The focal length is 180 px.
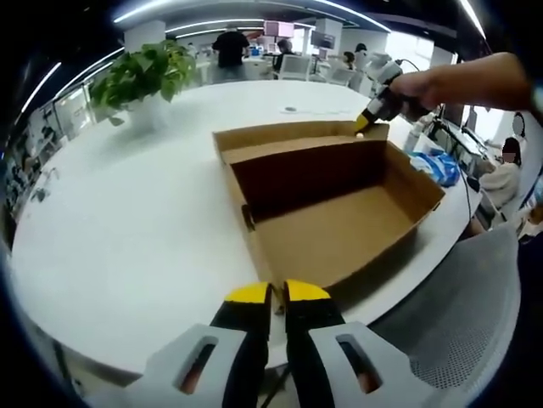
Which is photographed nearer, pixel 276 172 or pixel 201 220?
pixel 276 172

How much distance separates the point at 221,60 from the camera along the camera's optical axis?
6.417 feet

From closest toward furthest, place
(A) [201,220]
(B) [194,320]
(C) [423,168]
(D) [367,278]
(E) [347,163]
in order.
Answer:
(B) [194,320] → (D) [367,278] → (A) [201,220] → (E) [347,163] → (C) [423,168]

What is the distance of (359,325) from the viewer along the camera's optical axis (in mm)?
57

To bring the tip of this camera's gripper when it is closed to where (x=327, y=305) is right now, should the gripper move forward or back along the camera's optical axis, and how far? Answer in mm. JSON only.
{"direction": "back", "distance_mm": 45}

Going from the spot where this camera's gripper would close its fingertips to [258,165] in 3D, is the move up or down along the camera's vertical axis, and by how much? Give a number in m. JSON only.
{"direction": "up", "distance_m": 0.093}

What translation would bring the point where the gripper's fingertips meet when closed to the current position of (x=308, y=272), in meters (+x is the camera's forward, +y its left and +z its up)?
(0.068, -0.037, -0.029)

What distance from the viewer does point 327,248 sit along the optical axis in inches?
8.39

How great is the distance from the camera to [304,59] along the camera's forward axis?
200.9cm

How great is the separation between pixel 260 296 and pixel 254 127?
1.023 feet

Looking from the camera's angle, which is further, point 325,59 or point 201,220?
point 325,59

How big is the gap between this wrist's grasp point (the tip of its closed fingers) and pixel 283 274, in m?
0.07

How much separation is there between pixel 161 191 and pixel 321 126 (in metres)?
0.36

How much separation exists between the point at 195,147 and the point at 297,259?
1.118ft

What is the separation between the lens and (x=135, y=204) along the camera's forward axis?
256 mm

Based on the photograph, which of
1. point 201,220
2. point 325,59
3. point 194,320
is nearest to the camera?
point 194,320

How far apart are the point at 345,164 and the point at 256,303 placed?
253 mm

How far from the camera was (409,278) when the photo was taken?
0.655 feet

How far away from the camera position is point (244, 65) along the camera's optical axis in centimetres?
224.5

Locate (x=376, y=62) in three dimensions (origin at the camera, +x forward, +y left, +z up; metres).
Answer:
(0.235, -0.196, 0.280)

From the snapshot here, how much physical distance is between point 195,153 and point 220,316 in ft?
1.21

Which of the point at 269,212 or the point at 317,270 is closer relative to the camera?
the point at 317,270

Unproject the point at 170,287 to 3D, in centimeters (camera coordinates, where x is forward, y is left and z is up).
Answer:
(17.8, 13.6, -10.7)

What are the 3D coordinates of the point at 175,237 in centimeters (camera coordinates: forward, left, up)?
(22.6, 14.9, -5.1)

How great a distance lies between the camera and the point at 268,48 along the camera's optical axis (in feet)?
7.90

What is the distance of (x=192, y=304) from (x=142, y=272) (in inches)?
3.62

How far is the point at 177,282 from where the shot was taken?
184 millimetres
